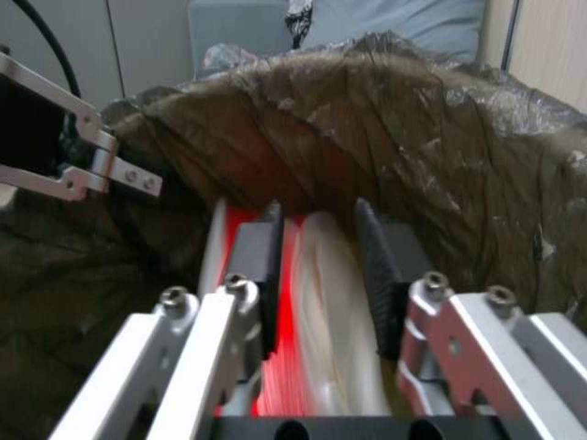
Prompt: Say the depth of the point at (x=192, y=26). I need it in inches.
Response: Approx. 57.0 in.

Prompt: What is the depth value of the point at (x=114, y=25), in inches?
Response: Approx. 56.7 in.

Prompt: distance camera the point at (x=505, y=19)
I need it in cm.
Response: Approx. 79.8 cm.

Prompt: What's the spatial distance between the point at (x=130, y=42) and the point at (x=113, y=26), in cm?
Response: Approx. 8.4 cm.

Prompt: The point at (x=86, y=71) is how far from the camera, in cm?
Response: Approx. 143.3 cm.

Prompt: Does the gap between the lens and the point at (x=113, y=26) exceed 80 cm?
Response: Yes.

